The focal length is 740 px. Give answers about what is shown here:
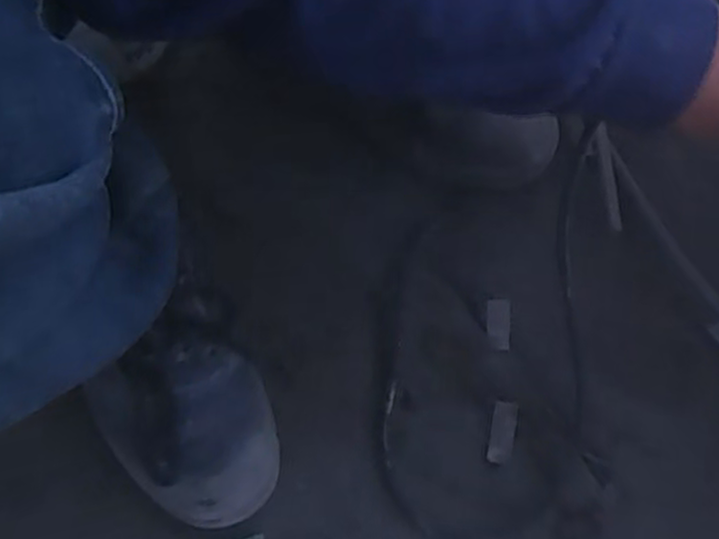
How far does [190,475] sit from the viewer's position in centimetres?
47.2

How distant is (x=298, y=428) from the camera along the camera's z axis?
0.549 metres

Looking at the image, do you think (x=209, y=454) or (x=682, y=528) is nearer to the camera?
(x=209, y=454)

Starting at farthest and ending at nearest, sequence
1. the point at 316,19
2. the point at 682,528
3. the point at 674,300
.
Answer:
the point at 674,300 > the point at 682,528 > the point at 316,19

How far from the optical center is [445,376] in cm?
56.5

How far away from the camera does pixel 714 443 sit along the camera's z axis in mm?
556

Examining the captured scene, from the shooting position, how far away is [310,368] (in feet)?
1.841

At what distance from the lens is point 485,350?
572 millimetres

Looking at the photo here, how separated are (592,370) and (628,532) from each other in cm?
11.7

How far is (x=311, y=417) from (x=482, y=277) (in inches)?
6.76

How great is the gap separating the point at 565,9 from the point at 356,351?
1.180ft

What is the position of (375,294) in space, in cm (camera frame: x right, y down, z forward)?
(1.3, 1.9, 58.0)

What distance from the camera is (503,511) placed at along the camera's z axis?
0.541 meters

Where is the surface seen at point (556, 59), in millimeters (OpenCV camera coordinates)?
(71, -75, 261)

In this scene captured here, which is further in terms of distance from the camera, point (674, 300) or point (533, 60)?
point (674, 300)

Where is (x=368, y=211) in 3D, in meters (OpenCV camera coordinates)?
(0.007, -0.047, 0.584)

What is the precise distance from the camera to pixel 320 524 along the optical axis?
0.532m

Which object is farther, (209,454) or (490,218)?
(490,218)

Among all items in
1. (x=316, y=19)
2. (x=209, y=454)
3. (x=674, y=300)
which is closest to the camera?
(x=316, y=19)

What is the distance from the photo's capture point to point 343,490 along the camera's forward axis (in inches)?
21.36

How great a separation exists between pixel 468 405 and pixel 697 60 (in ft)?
1.141

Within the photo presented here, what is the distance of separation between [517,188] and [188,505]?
1.119 ft

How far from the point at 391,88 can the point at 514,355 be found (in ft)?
1.139
